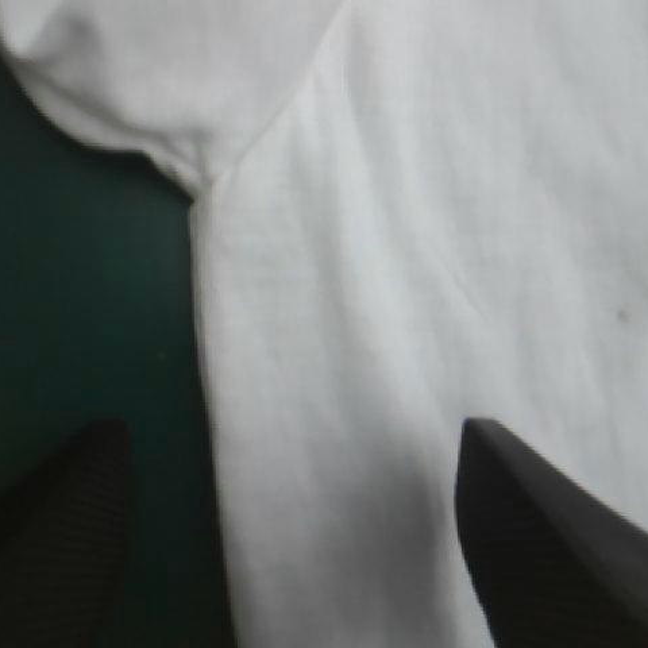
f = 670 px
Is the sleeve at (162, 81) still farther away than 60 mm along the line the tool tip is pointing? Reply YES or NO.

NO

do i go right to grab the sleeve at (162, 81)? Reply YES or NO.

NO

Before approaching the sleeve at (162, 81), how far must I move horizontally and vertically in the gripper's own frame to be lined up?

left: 25 mm; up: 64 mm

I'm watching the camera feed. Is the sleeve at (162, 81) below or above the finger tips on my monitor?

above

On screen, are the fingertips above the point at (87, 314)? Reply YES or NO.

NO

